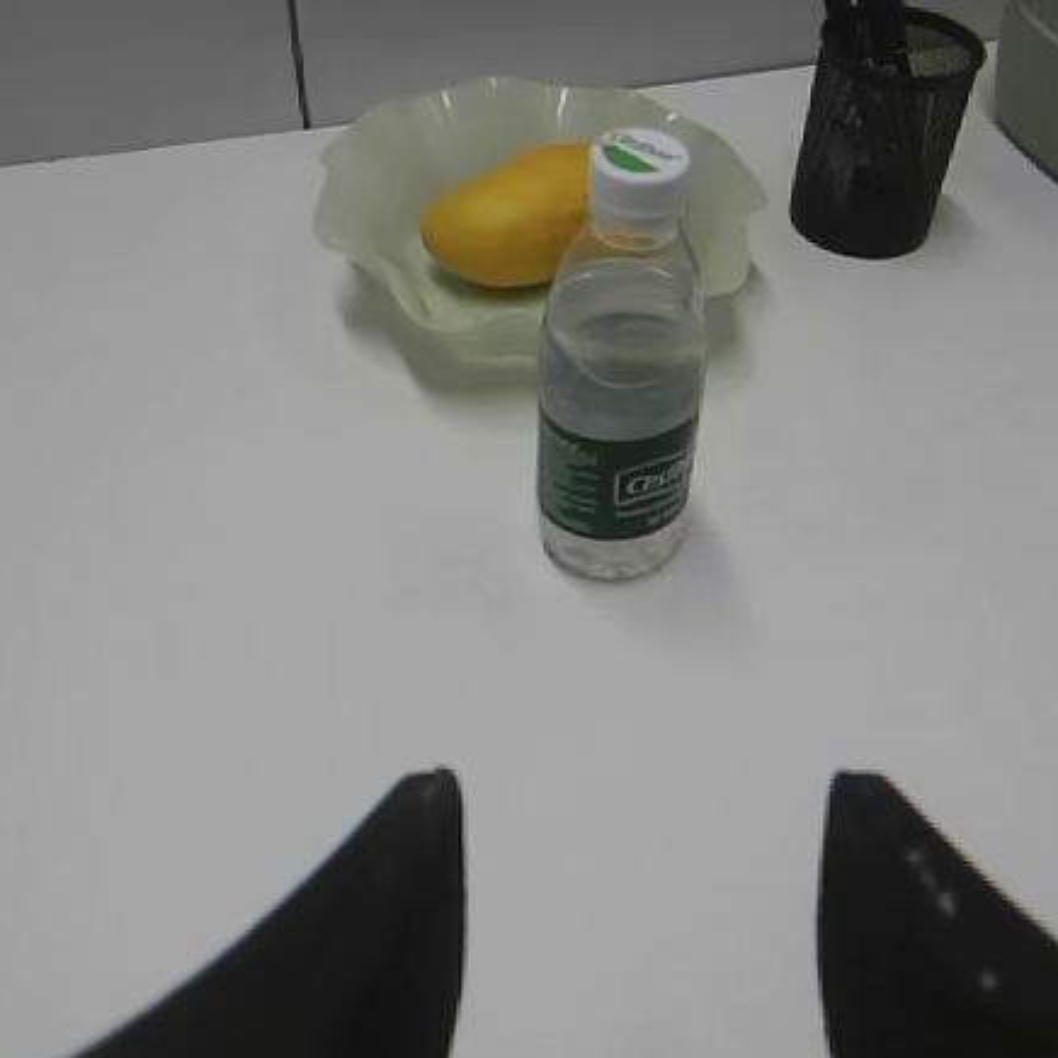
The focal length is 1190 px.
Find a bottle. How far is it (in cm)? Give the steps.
Pixel: (622, 353)
Opposite edges: (539, 354), (704, 354)
Size in pixels = 704 - 539 = 165 px
Actual size ≈ 5.4 cm
Distance from the camera = focal length × actual size / size in pixels = 1190 × 5.4 / 165 = 38.9 cm
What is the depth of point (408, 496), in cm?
48.1
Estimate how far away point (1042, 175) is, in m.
0.690
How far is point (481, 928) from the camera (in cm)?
35.8
